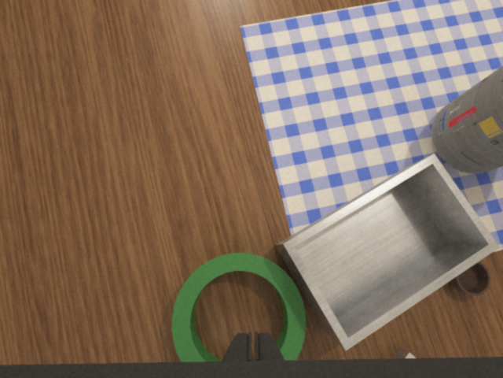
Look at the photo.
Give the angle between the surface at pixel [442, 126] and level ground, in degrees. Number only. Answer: 90
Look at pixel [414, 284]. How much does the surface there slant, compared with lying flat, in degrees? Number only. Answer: 90
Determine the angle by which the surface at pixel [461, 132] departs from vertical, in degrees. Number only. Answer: 0
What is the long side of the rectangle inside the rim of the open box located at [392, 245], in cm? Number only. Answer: 12.8
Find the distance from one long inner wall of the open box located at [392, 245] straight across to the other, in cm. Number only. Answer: 7.2
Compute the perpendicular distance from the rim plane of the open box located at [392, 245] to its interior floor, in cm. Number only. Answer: 4.5
